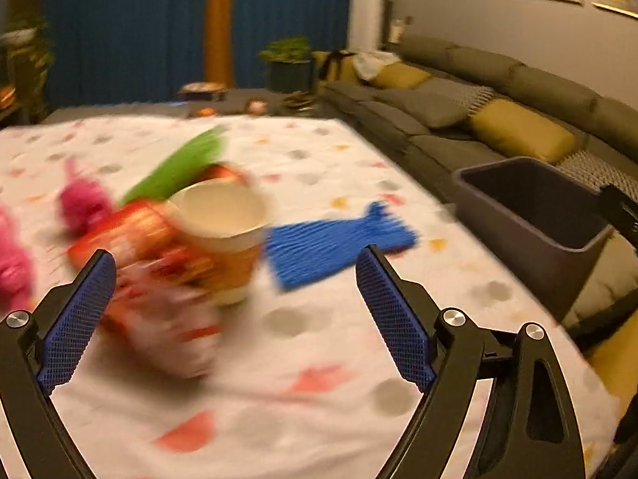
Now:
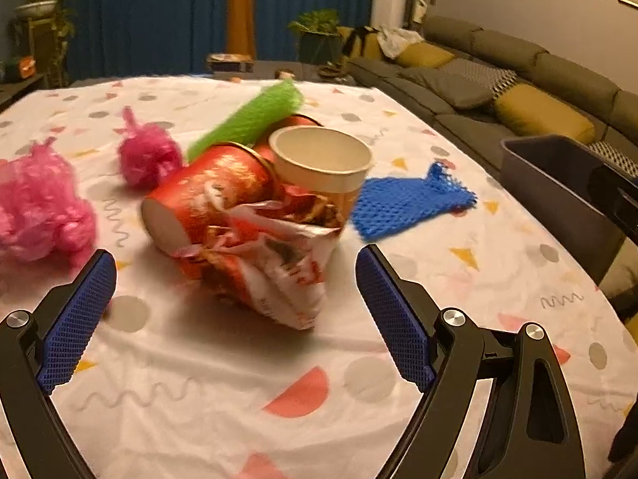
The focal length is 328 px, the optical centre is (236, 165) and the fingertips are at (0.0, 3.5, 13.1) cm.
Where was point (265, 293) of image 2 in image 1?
[151, 343]
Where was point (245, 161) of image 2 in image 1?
[154, 217]
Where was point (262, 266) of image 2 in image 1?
[150, 319]
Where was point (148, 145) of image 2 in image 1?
[80, 198]
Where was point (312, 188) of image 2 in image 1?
[202, 248]
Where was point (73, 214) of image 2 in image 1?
[10, 261]
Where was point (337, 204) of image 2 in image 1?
[224, 264]
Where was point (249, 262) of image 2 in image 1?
[140, 314]
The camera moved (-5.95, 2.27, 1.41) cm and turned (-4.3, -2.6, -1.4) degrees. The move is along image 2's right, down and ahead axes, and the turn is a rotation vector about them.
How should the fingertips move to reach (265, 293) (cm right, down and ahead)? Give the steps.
In image 1: (151, 343)
Lens distortion: too large to triangulate
Depth by eye ≈ 16.1 cm
Right of the camera ≈ 1.5 cm
Down from the camera ≈ 6.6 cm
From the fingertips = (right, down, depth) - fingertips = (1.5, 6.6, 16.1) - (0.0, 3.5, 13.1) = (1.5, 3.1, 3.0) cm
Would the fingertips close on that exact spot? no
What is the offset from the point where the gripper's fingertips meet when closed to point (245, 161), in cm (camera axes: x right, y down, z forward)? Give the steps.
In image 1: (154, 217)
Lens distortion: small
Without the rotation = (154, 217) rotated by (4.3, 2.6, 1.4) degrees = (169, 190)
Parallax in x = 169 - 245 = -76 px
Pixels from centre = 169 - 236 = -67 px
Depth = (focal length * move right - pixels from centre * move ahead) / parallax = (328 * (-5.95) - (-67) * 1.41) / (-76) = (-1951.6 - (-94.47)) / (-76) = -1857.13 / (-76) = 24.4 cm
Right of the camera = (x - centre x) * depth / focal length = (245 - 236) * 24.4 / 328 = 0.7 cm
Down from the camera = (y - centre y) * depth / focal length = (161 - 165) * 24.4 / 328 = -0.3 cm
From the fingertips = (right, down, depth) - fingertips = (0.7, -0.3, 24.4) - (0.0, 3.5, 13.1) = (0.7, -3.8, 11.3) cm
Would the fingertips close on that exact spot? no
